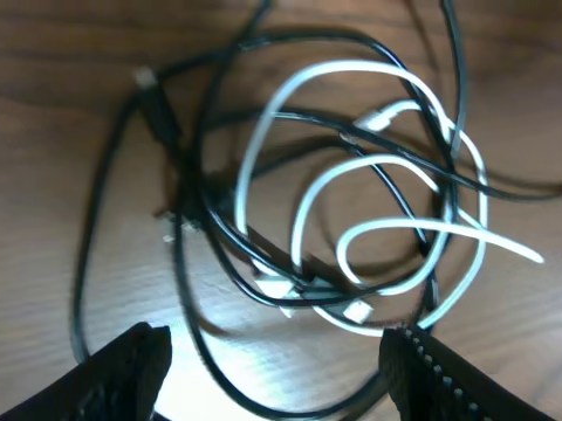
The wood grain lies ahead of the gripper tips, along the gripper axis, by 8.3 centimetres.
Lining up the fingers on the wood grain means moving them 10.0 centimetres to the left and 5.7 centimetres up.
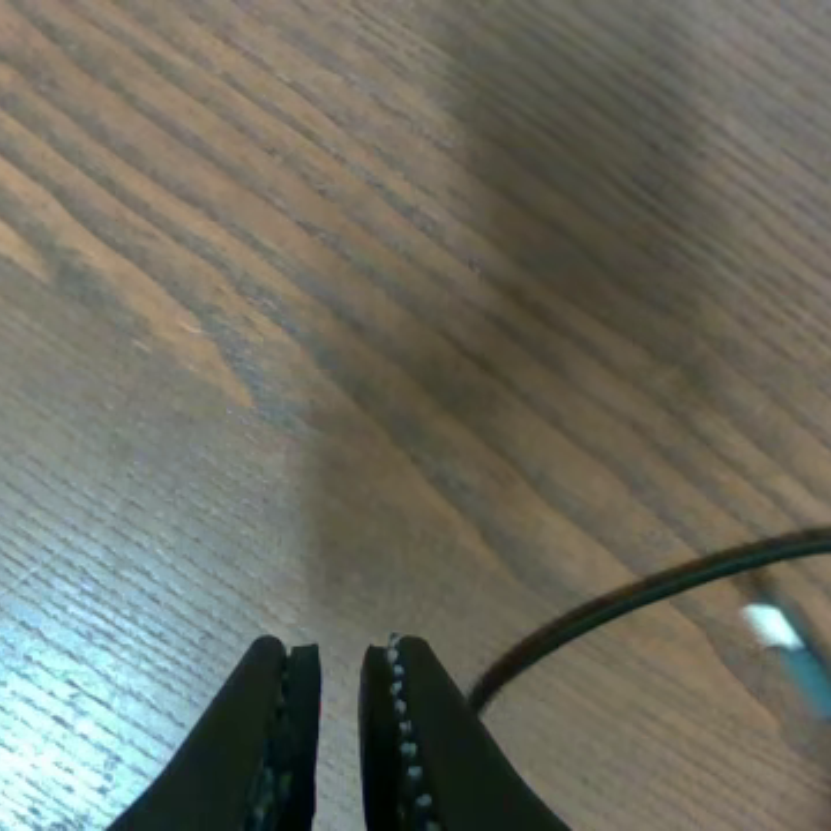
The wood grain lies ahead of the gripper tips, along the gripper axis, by 10.9 centimetres.
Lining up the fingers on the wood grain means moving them 4.0 centimetres to the left and 0.9 centimetres up.
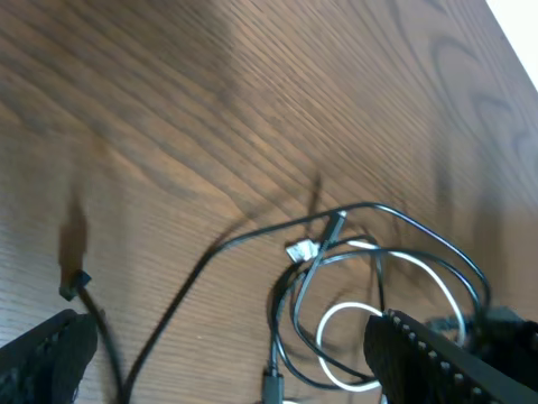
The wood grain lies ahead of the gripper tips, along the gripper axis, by 15.5 centimetres.
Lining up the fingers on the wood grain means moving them 3.2 centimetres to the left and 2.6 centimetres up.
